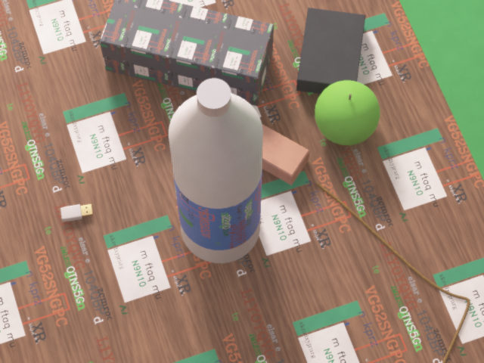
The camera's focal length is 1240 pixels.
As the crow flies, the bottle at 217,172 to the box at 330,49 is 0.3 m.
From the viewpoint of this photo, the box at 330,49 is 1.4 m away.
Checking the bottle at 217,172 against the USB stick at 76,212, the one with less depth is the bottle.
